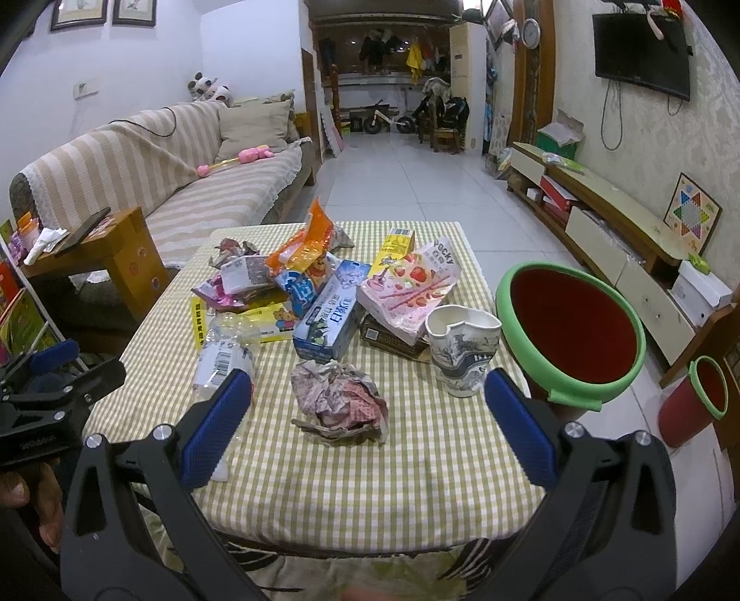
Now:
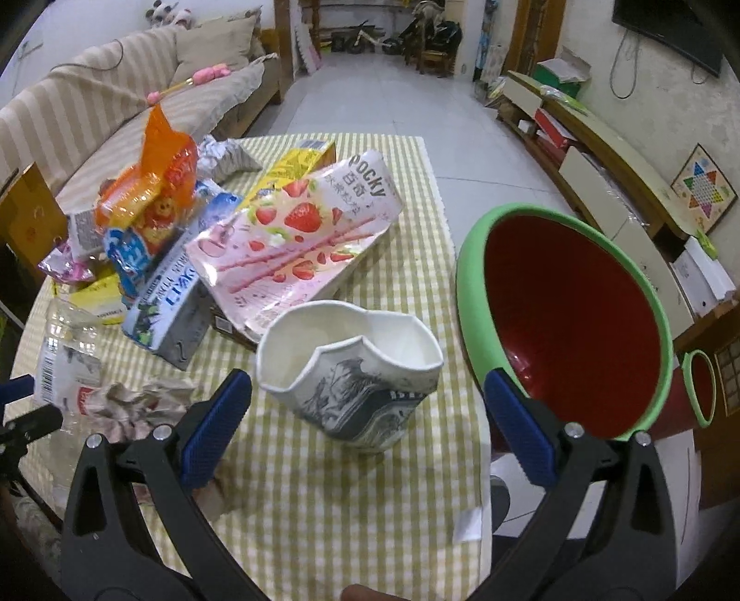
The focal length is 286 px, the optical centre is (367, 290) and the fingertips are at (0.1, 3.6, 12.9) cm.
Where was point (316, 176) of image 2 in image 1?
[419, 252]
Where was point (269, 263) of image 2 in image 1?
[405, 296]
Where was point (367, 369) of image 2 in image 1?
[466, 338]
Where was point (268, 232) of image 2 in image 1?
[402, 280]
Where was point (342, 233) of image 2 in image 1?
[436, 283]
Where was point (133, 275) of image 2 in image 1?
[304, 303]
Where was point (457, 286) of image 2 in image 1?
[498, 315]
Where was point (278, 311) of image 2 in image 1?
[412, 320]
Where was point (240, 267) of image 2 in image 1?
[392, 297]
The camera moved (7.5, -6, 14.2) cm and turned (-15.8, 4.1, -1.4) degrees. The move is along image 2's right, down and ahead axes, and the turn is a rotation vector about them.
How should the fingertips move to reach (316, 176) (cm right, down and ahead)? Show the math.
Same point in image 1: (419, 252)
Lens distortion: small
With the camera's turn undone = (419, 252) rotated by (15.8, -4.1, 1.4) degrees = (403, 169)
Parallax in x = 403 − 316 = 87 px
Pixels from centre = 403 − 367 = 36 px
Depth = (focal length × move right − pixels from centre × move ahead) ÷ parallax = (286 × 7.5 − 36 × 14.2) ÷ 87 = (2145 − 511.2) ÷ 87 = 1633.8 ÷ 87 = 18.8 cm
Right of the camera ≈ -3.6 cm
Down from the camera ≈ -8.0 cm
Offset = (right, down, depth) − fingertips = (-3.6, -8.0, 18.8) − (0.1, 3.6, 12.9) = (-3.7, -11.6, 5.9) cm
Between the fingers? no
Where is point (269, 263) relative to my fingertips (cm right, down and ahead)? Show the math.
Same point in image 1: (405, 296)
Lens distortion: small
With the camera's turn undone = (405, 296) rotated by (15.8, -4.1, 1.4) degrees = (386, 216)
Parallax in x = 386 − 269 = 117 px
Pixels from centre = 386 − 367 = 19 px
Depth = (focal length × move right − pixels from centre × move ahead) ÷ parallax = (286 × 7.5 − 19 × 14.2) ÷ 117 = (2145 − 269.8) ÷ 117 = 1875.2 ÷ 117 = 16.0 cm
Right of the camera ≈ -5.7 cm
Down from the camera ≈ -1.6 cm
Offset = (right, down, depth) − fingertips = (-5.7, -1.6, 16.0) − (0.1, 3.6, 12.9) = (-5.8, -5.2, 3.1) cm
Between the fingers? no
